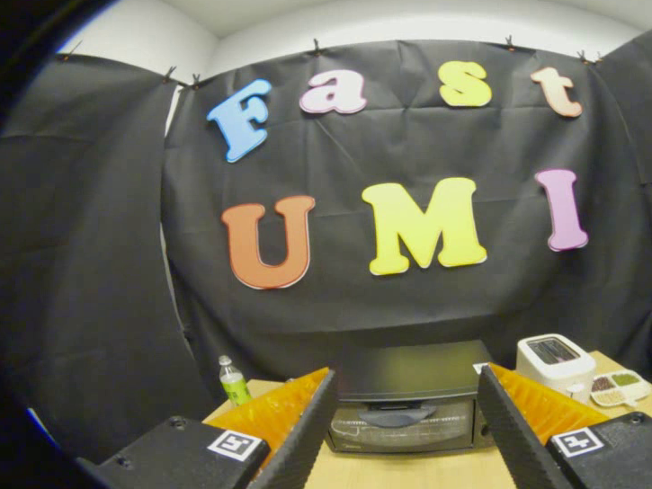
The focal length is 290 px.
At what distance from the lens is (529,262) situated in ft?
2.29

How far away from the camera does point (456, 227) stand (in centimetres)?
78.2

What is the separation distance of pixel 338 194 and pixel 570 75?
1.18 m

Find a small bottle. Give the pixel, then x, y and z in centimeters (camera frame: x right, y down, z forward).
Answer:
[234,380], at (-23.9, 34.9, 58.2)

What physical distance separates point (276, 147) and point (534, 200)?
876 mm

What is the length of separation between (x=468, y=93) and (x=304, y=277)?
0.92 metres

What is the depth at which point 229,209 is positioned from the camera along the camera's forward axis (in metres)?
0.94

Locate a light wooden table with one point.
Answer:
(472, 486)

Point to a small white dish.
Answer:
(620, 388)

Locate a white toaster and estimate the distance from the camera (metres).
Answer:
(555, 360), 0.372 metres

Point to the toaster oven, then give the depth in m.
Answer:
[409, 400], 0.364 m

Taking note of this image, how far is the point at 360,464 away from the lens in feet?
1.29

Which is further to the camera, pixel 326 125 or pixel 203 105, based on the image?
pixel 203 105

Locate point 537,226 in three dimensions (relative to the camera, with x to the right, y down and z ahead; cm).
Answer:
(63.0, -7.4, 70.6)

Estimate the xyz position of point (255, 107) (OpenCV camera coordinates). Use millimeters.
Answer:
(-310, -592, 974)

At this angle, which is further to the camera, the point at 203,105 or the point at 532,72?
the point at 203,105

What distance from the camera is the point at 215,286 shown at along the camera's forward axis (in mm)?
912

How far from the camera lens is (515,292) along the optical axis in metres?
0.70

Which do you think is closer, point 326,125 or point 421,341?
point 421,341

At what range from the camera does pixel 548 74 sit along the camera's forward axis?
2.347 feet

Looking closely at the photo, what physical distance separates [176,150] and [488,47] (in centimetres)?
137.7

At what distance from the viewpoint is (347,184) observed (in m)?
0.88
